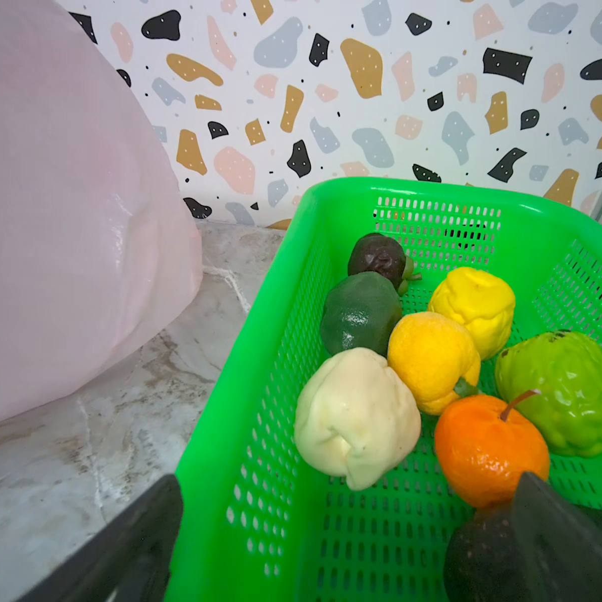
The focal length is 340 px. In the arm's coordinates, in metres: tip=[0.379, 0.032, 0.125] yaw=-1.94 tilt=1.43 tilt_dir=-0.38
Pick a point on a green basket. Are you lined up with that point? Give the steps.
Green basket: pixel (448, 189)
Spot straight below the gripper: below the image
Error right in the image ≈ 0.107 m
Error up in the image ≈ 0.292 m
Image right, in the arm's axes = (cos(yaw), sin(yaw)) = (cos(-1.94), sin(-1.94)) = (-0.361, -0.933)
Image up, in the arm's axes = (-sin(yaw), cos(yaw)) = (0.933, -0.361)
Move = error right * image right + error up * image up = 0.107 * (-0.361, -0.933) + 0.292 * (0.933, -0.361) = (0.234, -0.205) m
Target = tip + move = (0.379, 0.032) + (0.234, -0.205) = (0.613, -0.173) m
Length of the move = sqrt(0.234^2 + (-0.205)^2) = 0.311 m
Lined up (within 0.02 m)? 0.311 >= 0.02, so no
